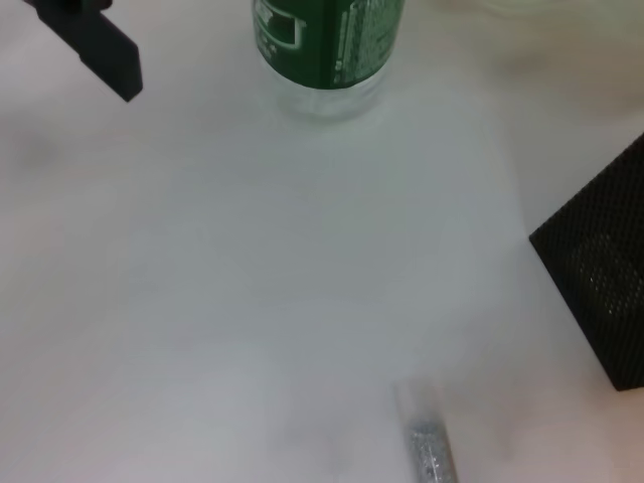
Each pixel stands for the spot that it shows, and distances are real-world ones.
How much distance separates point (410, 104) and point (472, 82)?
32 millimetres

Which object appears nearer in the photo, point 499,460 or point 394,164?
point 499,460

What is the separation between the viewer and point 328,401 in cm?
23.7

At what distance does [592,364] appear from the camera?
9.73 inches

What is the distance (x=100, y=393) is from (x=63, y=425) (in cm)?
1.6

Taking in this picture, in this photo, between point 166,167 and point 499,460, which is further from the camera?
point 166,167

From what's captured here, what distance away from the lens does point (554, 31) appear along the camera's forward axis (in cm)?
29.6

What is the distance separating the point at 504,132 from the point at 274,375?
5.91 inches

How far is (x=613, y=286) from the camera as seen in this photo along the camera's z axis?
22.0 cm

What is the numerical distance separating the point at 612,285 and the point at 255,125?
6.32 inches

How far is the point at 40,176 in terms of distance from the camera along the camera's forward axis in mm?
261

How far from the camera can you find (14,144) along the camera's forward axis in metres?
0.27

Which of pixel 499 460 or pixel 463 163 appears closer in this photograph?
pixel 499 460

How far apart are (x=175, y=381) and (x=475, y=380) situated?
0.12 metres

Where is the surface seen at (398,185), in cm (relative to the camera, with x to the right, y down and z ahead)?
(3.1, -2.5, 26.8)

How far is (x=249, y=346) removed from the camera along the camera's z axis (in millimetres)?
242

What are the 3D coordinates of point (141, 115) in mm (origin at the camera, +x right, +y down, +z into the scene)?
(-84, -57, 274)

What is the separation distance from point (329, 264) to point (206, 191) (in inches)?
2.43

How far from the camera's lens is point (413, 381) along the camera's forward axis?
0.791 ft

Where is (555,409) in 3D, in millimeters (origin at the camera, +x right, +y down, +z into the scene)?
(89, 65, 241)

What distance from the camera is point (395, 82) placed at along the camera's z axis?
11.23 inches
